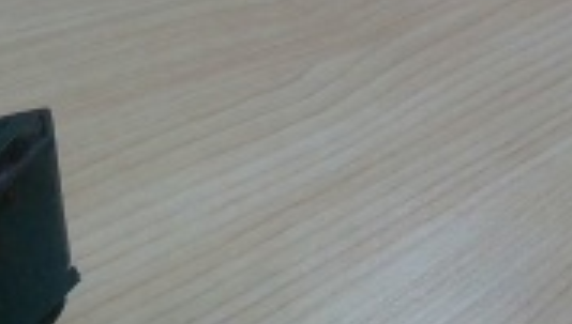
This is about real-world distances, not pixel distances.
How long would a straight line from the spot at pixel (220, 62) to the spot at pixel (104, 277) be?
Answer:
About 9.6 cm
How long would a straight line from the spot at pixel (374, 283) to the spot at pixel (139, 235) be?
Answer:
About 6.0 cm
How long would a straight line from the spot at pixel (429, 271) to the spot at pixel (390, 78) be?
Answer:
About 8.3 cm
Which of these is closer to the viewer: the spot at pixel (429, 271) or the spot at pixel (220, 62)?
Answer:
The spot at pixel (429, 271)
